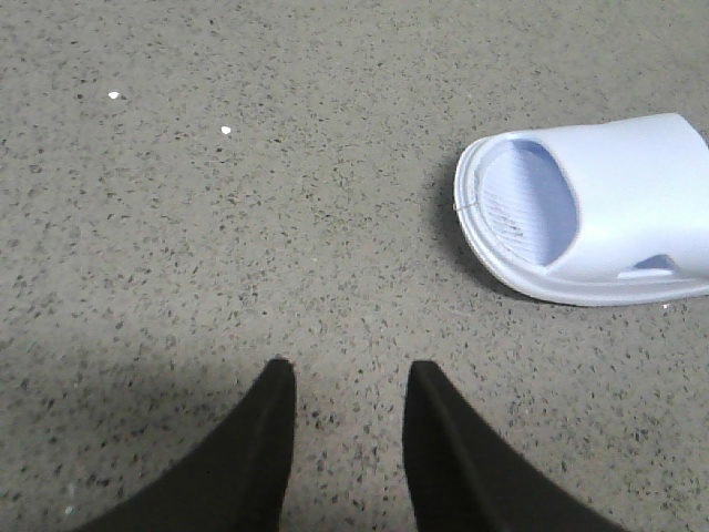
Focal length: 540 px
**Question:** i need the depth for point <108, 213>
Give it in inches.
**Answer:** Point <108, 213> sits 9.0 in from the camera.

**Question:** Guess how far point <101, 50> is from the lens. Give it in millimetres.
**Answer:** Point <101, 50> sits 270 mm from the camera.

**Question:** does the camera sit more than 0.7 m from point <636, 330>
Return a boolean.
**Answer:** False

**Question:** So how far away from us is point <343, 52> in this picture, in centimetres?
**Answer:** The range from the camera to point <343, 52> is 31.9 cm.

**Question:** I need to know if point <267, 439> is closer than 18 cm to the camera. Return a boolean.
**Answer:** True

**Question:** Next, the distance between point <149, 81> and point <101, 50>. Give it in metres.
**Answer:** distance from point <149, 81> to point <101, 50> is roughly 0.028 m

